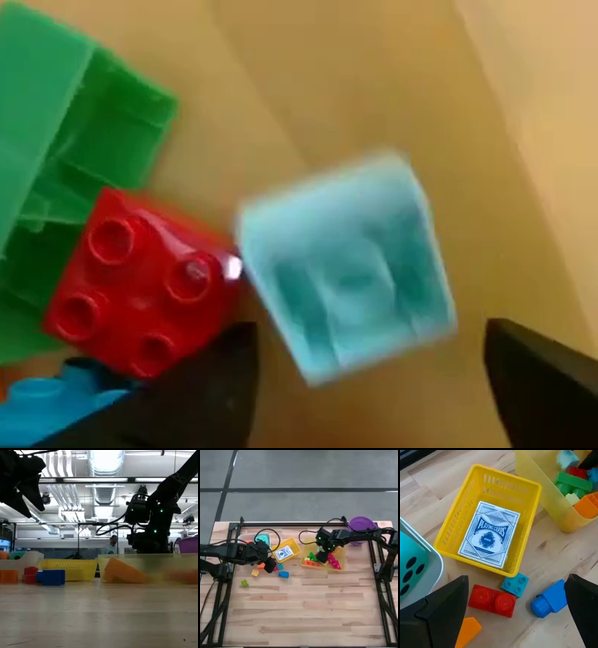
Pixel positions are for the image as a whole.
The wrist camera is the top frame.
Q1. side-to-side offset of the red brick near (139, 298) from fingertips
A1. Left by 2 inches.

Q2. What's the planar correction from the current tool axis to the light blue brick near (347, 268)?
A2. Left by 0 inches, up by 1 inch.

